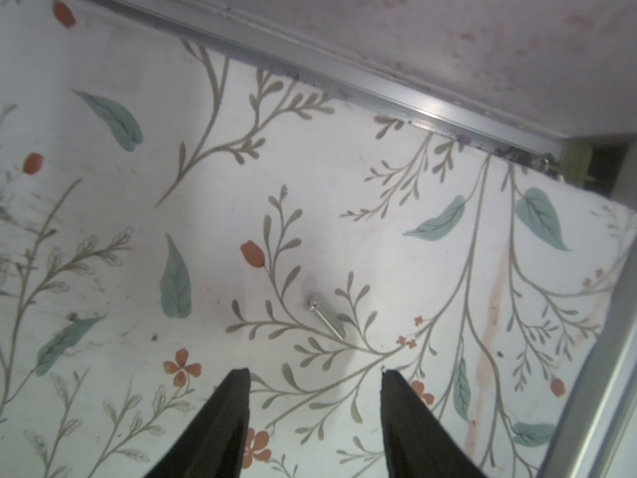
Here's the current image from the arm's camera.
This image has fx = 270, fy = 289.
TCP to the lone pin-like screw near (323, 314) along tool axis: 1.0 in
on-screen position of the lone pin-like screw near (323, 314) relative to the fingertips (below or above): above
